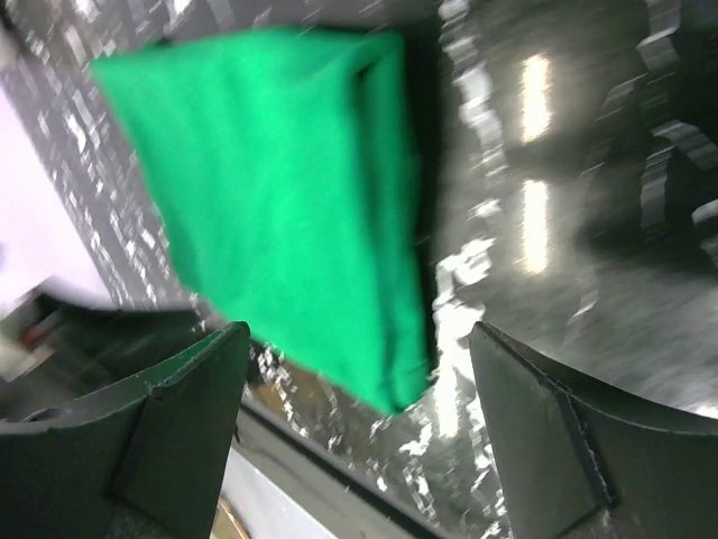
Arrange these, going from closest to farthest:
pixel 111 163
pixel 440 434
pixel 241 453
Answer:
pixel 440 434, pixel 111 163, pixel 241 453

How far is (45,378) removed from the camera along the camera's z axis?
0.27 metres

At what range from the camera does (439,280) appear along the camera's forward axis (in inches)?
8.11

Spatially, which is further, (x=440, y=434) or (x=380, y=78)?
(x=440, y=434)

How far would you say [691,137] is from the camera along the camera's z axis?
0.12 metres

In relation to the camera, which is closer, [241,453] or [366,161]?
[366,161]

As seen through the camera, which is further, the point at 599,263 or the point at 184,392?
the point at 599,263

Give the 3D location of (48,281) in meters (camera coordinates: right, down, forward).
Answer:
(-0.527, 0.012, 0.727)

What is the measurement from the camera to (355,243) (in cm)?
19.1

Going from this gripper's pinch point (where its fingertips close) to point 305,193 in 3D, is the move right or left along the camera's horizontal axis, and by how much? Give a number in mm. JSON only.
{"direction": "left", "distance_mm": 25}

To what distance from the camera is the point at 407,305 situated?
0.21 meters

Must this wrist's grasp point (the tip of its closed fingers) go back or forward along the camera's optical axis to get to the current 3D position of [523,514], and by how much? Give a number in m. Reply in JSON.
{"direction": "back", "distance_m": 0.046}

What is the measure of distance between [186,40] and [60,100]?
304mm

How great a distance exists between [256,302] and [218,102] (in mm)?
126

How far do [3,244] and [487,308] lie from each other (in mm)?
778

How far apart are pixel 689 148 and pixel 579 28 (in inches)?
1.78

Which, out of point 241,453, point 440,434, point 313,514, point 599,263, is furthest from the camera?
point 241,453

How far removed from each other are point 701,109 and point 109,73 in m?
0.32

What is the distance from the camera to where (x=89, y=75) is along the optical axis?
14.85 inches

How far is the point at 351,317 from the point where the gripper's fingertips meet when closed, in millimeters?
78

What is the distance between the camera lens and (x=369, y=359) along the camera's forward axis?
9.23 inches

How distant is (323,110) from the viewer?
167 millimetres

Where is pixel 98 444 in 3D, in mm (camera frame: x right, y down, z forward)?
(-40, 25, 65)

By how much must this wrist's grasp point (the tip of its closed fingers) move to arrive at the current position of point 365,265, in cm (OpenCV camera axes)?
(0.2, -2.3, 4.6)

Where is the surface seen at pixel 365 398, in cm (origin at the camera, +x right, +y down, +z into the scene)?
(0.1, 7.3, 26.0)

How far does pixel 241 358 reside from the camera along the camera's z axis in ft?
0.47

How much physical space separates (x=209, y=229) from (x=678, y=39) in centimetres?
27.1
